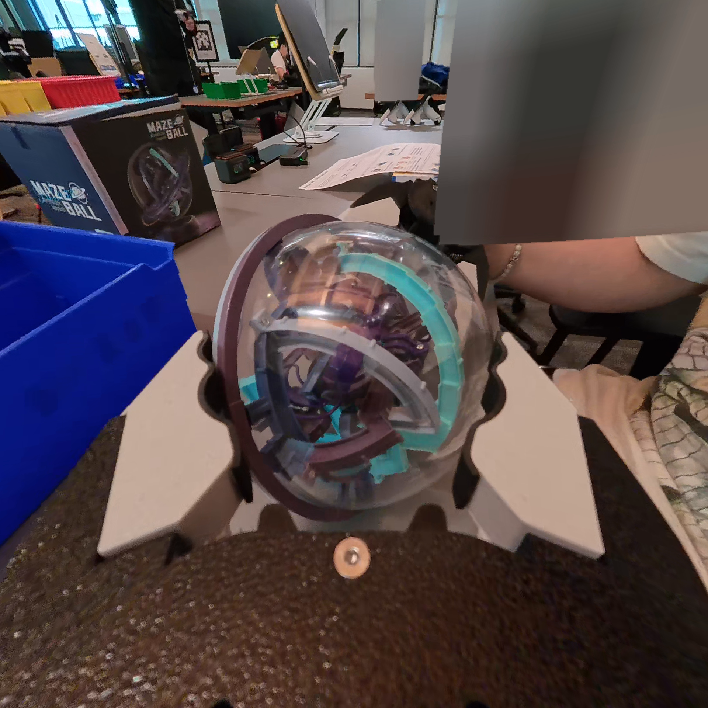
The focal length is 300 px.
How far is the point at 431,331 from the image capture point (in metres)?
0.13

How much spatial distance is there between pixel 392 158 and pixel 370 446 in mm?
768

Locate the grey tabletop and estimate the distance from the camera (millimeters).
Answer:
(268, 191), 679 millimeters

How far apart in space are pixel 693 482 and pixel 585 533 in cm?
27.9

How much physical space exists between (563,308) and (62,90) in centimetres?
225.5

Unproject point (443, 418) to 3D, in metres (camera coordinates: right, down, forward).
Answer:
(0.038, 0.027, 0.125)

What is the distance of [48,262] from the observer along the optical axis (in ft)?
1.00

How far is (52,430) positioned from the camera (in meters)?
0.20

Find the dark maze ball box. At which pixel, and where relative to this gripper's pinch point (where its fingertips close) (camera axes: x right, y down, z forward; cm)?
(115, 172), offset (-29.7, -21.1, 21.6)

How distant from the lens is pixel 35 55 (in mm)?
3080

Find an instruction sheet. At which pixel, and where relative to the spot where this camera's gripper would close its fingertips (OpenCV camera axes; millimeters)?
(375, 165), offset (50, -421, 532)

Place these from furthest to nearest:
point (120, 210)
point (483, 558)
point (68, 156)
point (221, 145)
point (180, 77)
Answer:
point (180, 77) → point (221, 145) → point (120, 210) → point (68, 156) → point (483, 558)

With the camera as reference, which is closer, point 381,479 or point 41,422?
point 381,479

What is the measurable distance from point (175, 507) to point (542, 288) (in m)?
0.42

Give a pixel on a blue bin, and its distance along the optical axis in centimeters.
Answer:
(76, 344), 19.5 centimeters

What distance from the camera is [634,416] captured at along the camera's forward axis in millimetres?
297

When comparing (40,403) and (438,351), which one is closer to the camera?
(438,351)

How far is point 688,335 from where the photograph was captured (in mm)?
268

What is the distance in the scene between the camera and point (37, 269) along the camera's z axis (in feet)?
1.03

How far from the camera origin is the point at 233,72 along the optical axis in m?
4.27

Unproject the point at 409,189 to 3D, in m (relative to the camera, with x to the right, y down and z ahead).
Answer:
(0.046, -0.138, 0.249)
